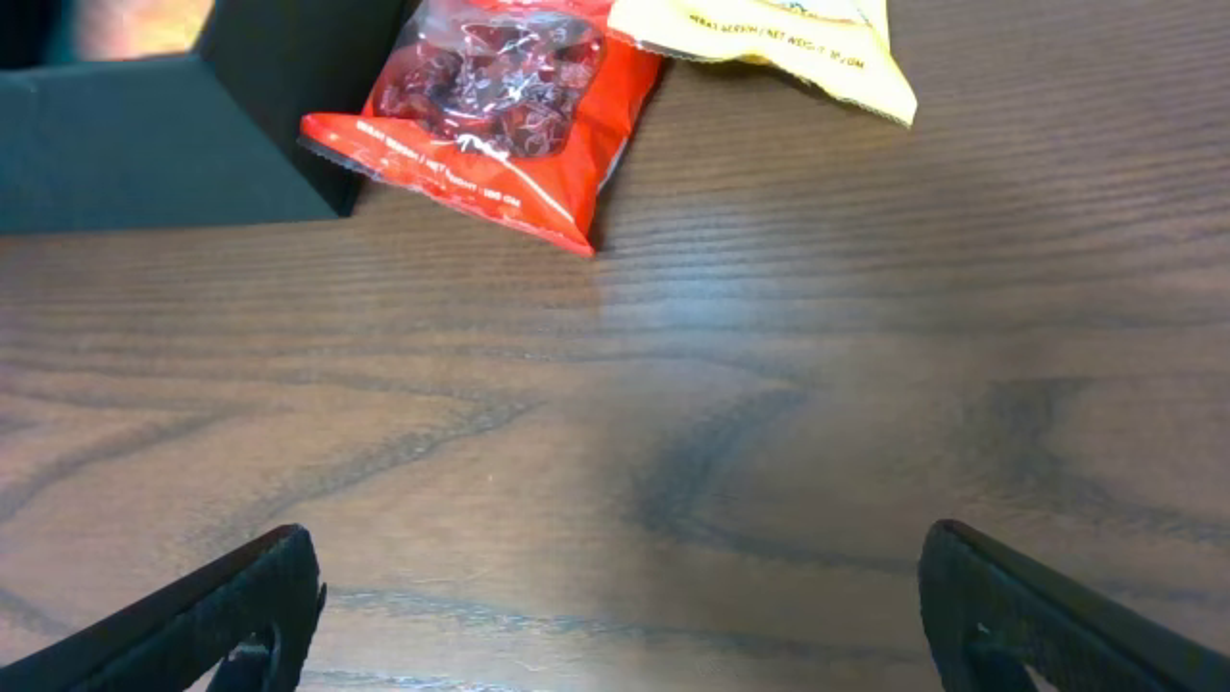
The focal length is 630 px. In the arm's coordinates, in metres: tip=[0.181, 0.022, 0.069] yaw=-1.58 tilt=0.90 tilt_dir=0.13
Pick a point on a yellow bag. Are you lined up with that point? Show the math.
Yellow bag: at (817, 37)
Where the gripper would land, going straight down: (661, 606)
Gap right in the image ≈ 0.060 m
Gap up in the image ≈ 0.175 m
Image right, in the arm's axes = (cos(yaw), sin(yaw)) = (cos(-1.58), sin(-1.58)) = (-0.009, -1.000)
Image up, in the arm's axes = (-sin(yaw), cos(yaw)) = (1.000, -0.009)
Move = gap right * image right + gap up * image up = 0.060 * (-0.009, -1.000) + 0.175 * (1.000, -0.009) = (0.174, -0.062) m
Target = tip + move = (0.181, 0.022) + (0.174, -0.062) = (0.355, -0.040) m
Length of the move = sqrt(0.174^2 + (-0.062)^2) = 0.185 m
Lined up (within 0.02 m)? 0.185 >= 0.02, so no
